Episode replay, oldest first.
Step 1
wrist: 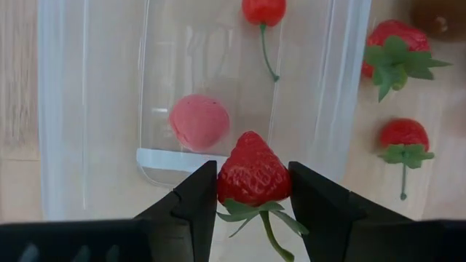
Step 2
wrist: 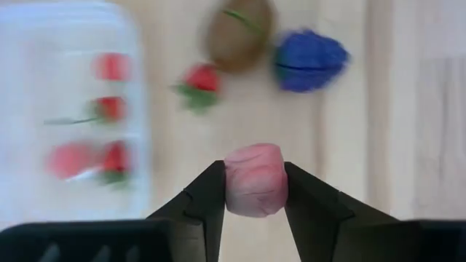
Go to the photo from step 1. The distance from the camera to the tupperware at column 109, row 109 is 14 centimetres.
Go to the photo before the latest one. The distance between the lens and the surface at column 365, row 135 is 15 centimetres.
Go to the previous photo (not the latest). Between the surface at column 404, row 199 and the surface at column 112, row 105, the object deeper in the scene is the surface at column 404, row 199.
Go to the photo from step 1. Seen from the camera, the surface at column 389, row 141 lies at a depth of 15 centimetres.
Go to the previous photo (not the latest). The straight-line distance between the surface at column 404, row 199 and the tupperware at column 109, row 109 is 20 centimetres.
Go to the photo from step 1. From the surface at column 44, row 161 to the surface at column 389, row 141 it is 21 centimetres.
